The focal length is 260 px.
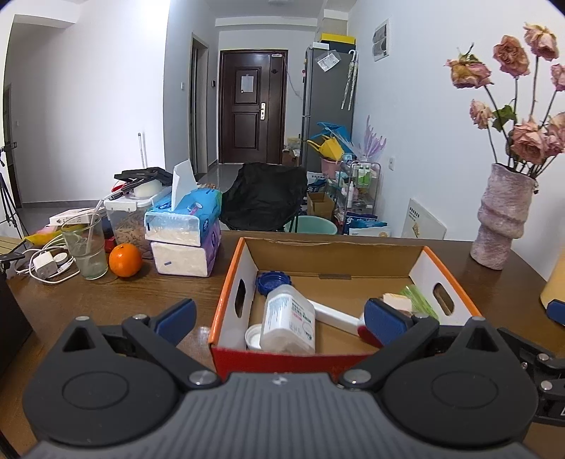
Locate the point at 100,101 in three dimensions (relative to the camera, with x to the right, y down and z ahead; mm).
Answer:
(-1976, -1470, 2108)

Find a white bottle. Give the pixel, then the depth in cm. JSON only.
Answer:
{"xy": [287, 319], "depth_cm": 27.6}

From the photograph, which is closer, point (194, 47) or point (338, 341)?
point (338, 341)

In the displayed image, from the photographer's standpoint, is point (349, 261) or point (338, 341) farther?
point (349, 261)

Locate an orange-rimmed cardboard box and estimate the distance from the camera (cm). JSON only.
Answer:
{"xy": [231, 292], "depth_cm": 31.6}

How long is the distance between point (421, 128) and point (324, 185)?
4.713 ft

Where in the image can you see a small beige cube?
(397, 302)

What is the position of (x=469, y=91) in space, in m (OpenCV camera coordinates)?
(0.835, -0.639, 0.818)

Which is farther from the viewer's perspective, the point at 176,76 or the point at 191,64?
the point at 191,64

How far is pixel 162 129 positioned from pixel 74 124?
1.26m

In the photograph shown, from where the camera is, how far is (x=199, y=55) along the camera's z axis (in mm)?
3168

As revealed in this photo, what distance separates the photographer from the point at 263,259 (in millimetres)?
446

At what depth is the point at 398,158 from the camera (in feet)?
5.38

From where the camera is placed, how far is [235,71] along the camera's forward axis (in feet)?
12.76

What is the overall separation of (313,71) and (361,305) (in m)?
2.84

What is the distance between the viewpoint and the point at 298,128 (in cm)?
434.9

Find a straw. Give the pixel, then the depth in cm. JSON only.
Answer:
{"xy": [90, 231], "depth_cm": 38.5}

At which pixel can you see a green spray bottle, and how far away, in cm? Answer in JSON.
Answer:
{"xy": [419, 297], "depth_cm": 37.1}

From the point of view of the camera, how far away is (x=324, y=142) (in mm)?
2556

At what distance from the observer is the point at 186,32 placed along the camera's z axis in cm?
232.7

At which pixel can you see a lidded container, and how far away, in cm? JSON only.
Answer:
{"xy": [124, 216], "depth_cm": 43.4}

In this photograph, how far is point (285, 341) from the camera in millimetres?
268

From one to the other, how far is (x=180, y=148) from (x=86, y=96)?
54.90 inches
